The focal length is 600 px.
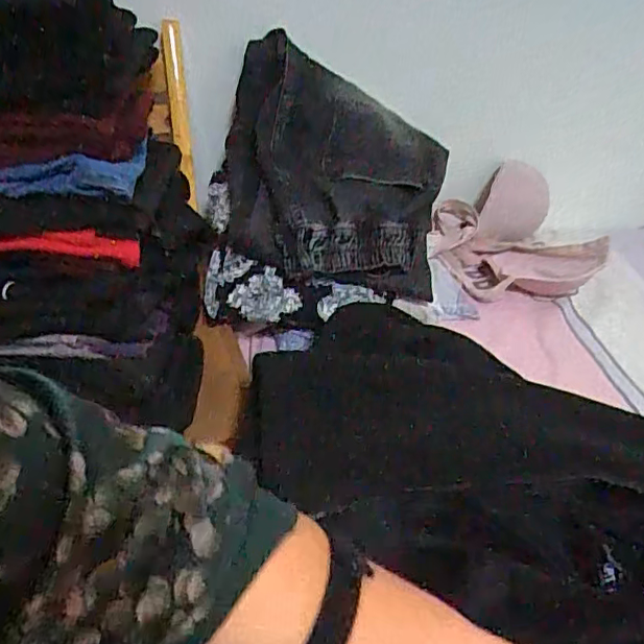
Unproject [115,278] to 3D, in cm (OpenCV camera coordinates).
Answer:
(-18.3, -3.9, 53.2)

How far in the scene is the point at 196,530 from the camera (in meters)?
0.240

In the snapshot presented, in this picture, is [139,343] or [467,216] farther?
[467,216]

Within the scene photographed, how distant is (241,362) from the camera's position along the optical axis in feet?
2.355

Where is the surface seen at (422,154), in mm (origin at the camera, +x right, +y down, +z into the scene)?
(122, -204, 737)

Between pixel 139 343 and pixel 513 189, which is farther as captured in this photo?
pixel 513 189

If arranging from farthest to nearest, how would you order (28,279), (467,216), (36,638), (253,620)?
(467,216), (28,279), (253,620), (36,638)

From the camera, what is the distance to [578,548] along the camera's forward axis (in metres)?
0.532

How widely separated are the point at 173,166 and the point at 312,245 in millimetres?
169

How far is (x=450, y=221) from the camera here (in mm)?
885

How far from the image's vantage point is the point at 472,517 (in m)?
0.553

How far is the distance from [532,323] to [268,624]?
0.628 m

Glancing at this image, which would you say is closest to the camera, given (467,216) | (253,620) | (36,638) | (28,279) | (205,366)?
(36,638)

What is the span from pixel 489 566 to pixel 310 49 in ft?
1.875

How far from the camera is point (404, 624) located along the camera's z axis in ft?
0.962

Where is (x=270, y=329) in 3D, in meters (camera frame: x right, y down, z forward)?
(-0.061, 0.009, 0.716)

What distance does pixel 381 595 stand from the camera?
0.292m

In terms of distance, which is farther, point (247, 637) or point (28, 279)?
point (28, 279)

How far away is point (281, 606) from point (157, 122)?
59.2 cm

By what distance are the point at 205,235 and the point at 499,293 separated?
1.309 feet

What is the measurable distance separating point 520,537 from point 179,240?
17.22 inches

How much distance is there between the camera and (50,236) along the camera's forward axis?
0.503 meters

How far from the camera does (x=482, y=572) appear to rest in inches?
20.64
